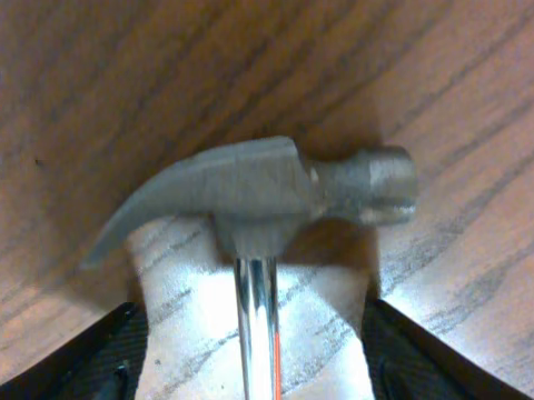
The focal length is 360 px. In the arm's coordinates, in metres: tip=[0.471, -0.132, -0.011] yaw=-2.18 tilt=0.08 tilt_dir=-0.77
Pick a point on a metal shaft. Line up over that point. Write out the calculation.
Metal shaft: pixel (255, 271)
Spot straight below the gripper: (247, 330)
Offset right in the image ≈ 0.002 m
Offset up in the image ≈ 0.022 m
Image right, in the arm's axes = (cos(yaw), sin(yaw)) = (cos(-2.18), sin(-2.18)) = (-0.572, -0.820)
Image up, in the arm's axes = (-sin(yaw), cos(yaw)) = (0.820, -0.572)
Move = offset right * image right + offset up * image up = 0.002 * (-0.572, -0.820) + 0.022 * (0.820, -0.572) = (0.017, -0.014) m
Goal = tip + move = (0.471, -0.132) + (0.017, -0.014) = (0.488, -0.146) m
Length of the move = sqrt(0.017^2 + (-0.014)^2) = 0.022 m
Already lined up (within 0.02 m)? 0.022 >= 0.02, so no
